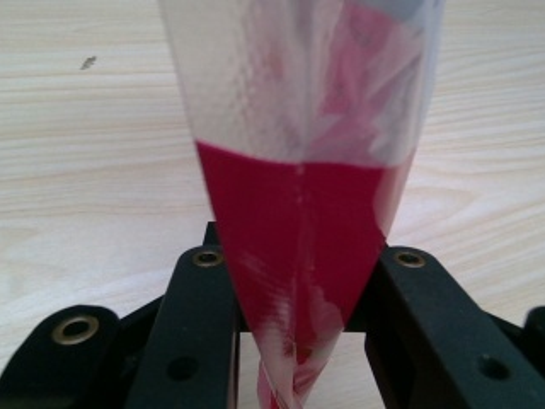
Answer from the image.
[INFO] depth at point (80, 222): 15.3 cm
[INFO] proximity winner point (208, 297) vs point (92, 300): point (208, 297)
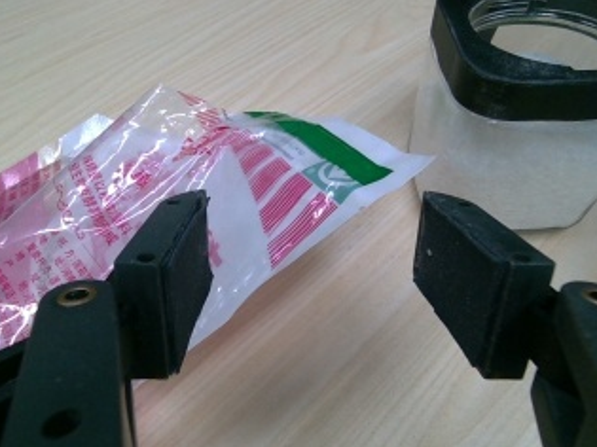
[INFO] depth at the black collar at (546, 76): 12.6 cm
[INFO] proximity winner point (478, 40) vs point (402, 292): point (478, 40)
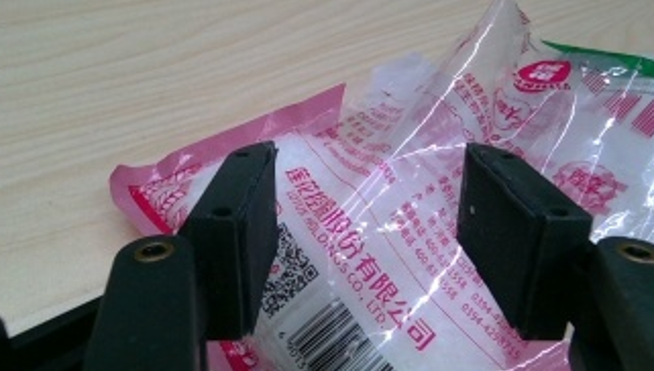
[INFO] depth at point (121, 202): 16.5 cm
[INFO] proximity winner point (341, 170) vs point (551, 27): point (341, 170)
